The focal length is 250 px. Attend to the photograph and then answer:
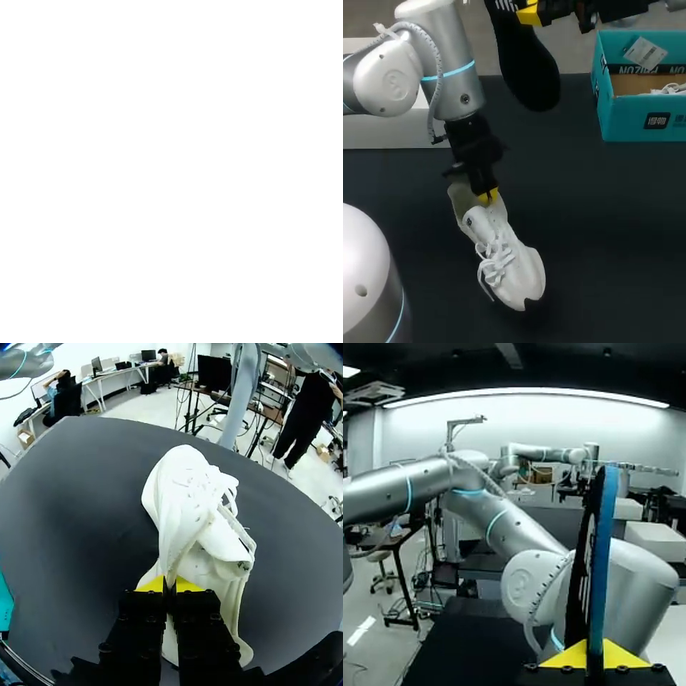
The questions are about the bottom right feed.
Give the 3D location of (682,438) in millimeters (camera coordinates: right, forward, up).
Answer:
(3123, 3948, 1615)

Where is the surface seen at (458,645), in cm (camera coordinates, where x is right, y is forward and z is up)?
(-21.1, 73.3, -40.9)

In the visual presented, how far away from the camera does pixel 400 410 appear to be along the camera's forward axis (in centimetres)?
497.4

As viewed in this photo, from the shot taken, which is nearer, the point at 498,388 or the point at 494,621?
the point at 494,621

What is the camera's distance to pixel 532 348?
3953mm

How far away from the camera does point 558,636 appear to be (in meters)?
0.221

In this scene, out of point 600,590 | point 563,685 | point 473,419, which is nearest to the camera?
point 563,685

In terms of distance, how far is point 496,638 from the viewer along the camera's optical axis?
0.763 meters

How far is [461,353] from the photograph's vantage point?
412.1cm

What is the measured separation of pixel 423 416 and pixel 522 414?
7.153ft

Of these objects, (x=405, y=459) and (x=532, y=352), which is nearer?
(x=532, y=352)

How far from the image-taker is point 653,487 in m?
4.145

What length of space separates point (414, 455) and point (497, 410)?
201.6cm

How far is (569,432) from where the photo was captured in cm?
442.1

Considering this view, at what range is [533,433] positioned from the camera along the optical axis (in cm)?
455.4

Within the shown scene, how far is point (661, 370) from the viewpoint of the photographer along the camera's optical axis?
368.6 centimetres

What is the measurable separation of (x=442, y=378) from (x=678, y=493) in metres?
5.293

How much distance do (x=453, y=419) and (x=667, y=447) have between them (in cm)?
401.0

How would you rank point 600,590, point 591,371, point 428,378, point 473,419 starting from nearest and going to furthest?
point 600,590, point 473,419, point 591,371, point 428,378

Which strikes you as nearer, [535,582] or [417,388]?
[535,582]

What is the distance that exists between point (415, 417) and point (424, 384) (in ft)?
2.410

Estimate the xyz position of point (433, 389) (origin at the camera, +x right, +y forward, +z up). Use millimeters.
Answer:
(-1877, 4618, 2577)

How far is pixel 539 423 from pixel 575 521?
3.029m
